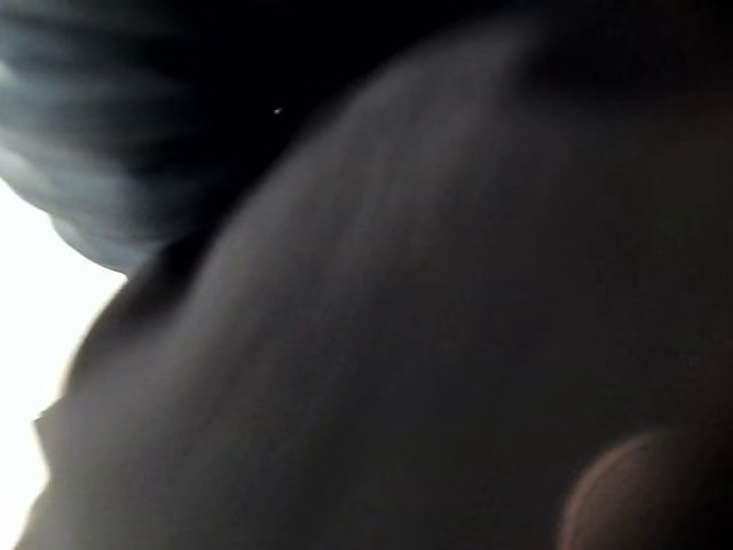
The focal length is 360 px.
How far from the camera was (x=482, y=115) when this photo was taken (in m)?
0.065

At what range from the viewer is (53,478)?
65 mm

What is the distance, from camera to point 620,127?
6.7 cm

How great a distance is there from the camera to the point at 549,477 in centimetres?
4.8

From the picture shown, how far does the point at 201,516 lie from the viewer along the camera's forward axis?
52mm

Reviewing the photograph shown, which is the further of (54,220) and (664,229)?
(54,220)

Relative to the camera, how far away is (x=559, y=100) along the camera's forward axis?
0.066 metres

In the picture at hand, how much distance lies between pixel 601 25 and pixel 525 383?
63mm

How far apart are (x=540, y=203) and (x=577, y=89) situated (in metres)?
0.023

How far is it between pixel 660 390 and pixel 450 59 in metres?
0.061

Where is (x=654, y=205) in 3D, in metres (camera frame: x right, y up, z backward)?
(0.047, 0.013, -0.055)

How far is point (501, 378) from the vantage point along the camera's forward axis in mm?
62

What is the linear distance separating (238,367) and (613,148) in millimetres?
79

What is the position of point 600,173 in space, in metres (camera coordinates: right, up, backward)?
(0.048, 0.022, -0.068)

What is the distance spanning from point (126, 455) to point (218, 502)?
0.83 inches

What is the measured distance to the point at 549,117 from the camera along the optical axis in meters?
0.066

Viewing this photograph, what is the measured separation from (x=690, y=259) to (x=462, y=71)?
0.159 feet

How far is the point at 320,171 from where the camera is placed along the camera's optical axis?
0.072 m

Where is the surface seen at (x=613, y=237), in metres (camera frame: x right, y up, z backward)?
(0.048, 0.009, -0.065)

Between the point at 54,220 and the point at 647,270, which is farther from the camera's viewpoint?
the point at 54,220
